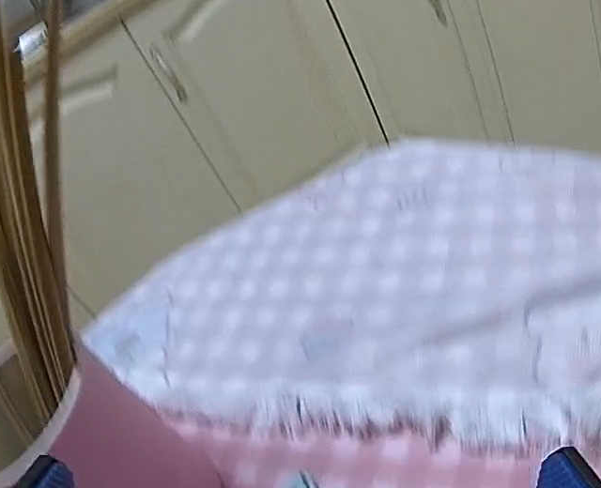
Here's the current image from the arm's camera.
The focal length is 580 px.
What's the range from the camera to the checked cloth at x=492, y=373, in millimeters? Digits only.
248
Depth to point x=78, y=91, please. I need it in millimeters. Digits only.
1081
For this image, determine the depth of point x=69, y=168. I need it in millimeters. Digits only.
1130
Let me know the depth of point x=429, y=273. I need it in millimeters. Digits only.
310
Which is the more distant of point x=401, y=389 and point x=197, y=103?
point x=197, y=103
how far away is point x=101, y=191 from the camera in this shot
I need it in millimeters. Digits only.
1189
